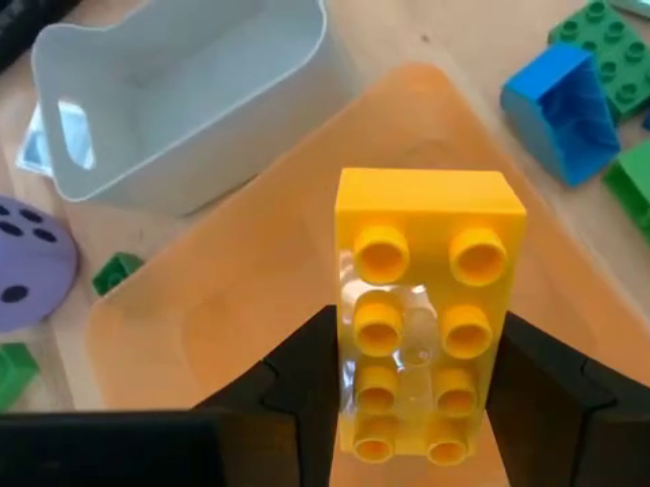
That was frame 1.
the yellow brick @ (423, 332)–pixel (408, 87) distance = 9 inches
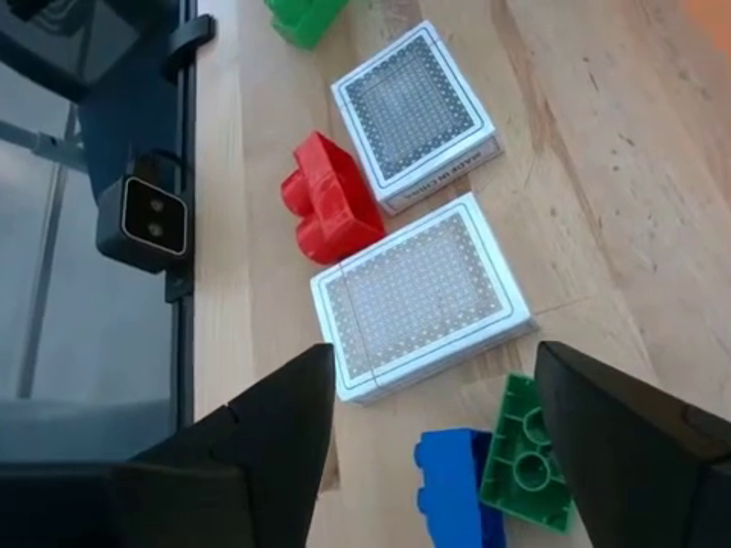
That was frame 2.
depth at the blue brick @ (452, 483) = 7 inches
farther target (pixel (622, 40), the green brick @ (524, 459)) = pixel (622, 40)
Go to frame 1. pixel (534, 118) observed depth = 8 inches
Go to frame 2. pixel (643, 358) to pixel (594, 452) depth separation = 4 inches
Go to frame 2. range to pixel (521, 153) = 9 inches
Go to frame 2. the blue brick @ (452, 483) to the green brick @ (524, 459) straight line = 1 inch
